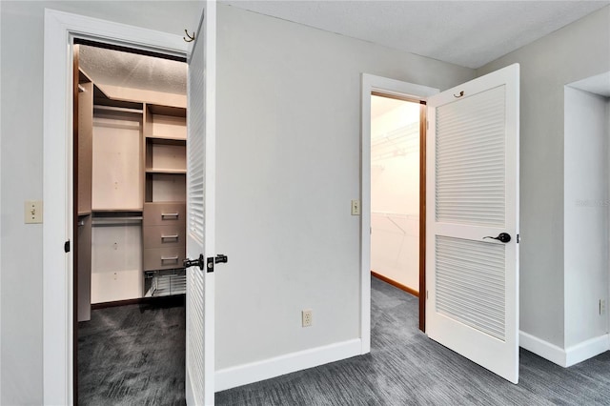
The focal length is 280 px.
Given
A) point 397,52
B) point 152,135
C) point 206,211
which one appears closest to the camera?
point 206,211

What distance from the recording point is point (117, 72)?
2.76m

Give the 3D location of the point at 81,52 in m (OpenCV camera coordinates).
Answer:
(-1.85, -1.24, 2.34)

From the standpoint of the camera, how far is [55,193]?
1.43m

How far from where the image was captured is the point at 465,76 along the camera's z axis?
2693mm

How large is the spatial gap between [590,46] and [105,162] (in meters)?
4.38

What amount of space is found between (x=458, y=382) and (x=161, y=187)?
134 inches

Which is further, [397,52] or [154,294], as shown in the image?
[154,294]

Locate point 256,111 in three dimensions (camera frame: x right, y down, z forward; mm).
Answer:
(-319, -609, 1879)

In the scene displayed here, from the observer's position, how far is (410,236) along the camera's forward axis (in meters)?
3.69

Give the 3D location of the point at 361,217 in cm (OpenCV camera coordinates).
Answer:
(44, 11, 219)

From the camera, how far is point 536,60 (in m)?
2.23

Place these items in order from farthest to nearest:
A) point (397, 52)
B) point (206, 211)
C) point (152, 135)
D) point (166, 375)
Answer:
point (152, 135), point (397, 52), point (166, 375), point (206, 211)

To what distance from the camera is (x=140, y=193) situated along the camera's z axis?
327 centimetres

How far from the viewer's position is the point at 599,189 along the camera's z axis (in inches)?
86.1

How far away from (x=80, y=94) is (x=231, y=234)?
6.57 ft

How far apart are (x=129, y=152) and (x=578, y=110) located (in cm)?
419

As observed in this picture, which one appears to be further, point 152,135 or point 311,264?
point 152,135

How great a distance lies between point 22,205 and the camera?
4.60 ft

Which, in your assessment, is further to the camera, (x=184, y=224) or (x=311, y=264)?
(x=184, y=224)

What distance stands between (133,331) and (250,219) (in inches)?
68.0

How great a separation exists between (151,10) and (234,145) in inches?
34.1

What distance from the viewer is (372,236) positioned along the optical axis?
4539 millimetres
